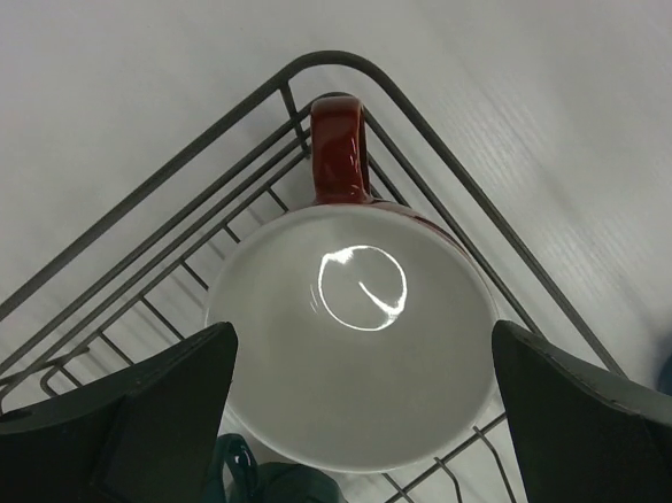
To move the dish rack at (128, 284) closer to the middle of the picture, which way would it have to go, left or right? right
If depth is the z coordinate along the optical axis, pointing away from the lens, is the depth of the big red patterned cup at (362, 315) higher than that of the red handle at (337, 117)? yes
For a time-of-flight sensor at the lens, would the red handle at (337, 117) or the big red patterned cup at (362, 315) return its echo earlier? Answer the red handle at (337, 117) or the big red patterned cup at (362, 315). the red handle
